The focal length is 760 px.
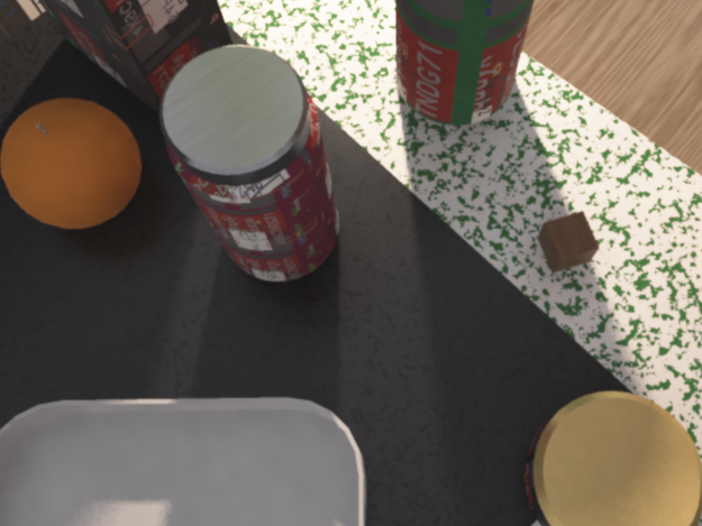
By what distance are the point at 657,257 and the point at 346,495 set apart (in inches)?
8.88

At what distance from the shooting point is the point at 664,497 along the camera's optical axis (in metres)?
0.362

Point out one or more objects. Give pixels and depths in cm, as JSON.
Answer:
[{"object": "can", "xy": [614, 473], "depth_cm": 36.7}, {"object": "jar", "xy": [253, 158], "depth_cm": 31.7}, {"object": "cube", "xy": [567, 241], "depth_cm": 42.1}]

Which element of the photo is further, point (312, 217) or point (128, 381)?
point (128, 381)

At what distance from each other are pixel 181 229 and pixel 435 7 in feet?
0.658

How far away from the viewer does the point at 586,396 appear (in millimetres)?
384

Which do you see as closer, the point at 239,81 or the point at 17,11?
the point at 239,81

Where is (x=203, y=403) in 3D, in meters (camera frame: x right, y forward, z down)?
(-0.076, 0.399, 0.073)

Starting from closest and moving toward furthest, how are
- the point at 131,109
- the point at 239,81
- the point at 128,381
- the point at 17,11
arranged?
the point at 239,81, the point at 128,381, the point at 131,109, the point at 17,11

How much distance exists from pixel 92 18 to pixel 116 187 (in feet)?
0.299

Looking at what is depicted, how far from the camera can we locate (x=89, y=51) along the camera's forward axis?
491 mm

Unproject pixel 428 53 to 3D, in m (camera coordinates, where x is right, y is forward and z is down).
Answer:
(0.042, 0.409, -0.114)

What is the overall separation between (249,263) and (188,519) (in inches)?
5.48

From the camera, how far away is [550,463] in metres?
0.371

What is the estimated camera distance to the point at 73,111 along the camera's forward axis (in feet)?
1.381

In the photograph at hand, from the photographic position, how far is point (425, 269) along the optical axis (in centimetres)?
44.6

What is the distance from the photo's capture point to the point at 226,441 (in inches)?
16.41

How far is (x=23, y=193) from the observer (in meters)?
0.418
